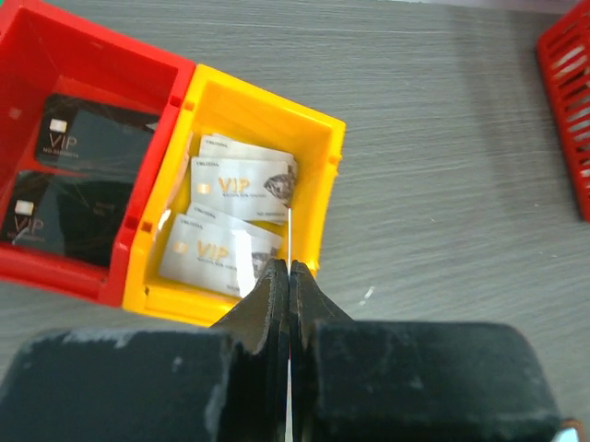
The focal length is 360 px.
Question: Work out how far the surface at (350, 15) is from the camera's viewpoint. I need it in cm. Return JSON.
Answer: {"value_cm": 40.0}

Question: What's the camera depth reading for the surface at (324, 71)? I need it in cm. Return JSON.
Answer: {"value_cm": 37.7}

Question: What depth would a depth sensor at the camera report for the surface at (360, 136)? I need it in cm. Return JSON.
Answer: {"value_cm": 37.6}

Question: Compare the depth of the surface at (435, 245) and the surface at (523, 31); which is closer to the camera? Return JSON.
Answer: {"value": "surface at (435, 245)"}

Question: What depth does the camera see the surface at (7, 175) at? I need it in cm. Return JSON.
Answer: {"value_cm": 26.9}

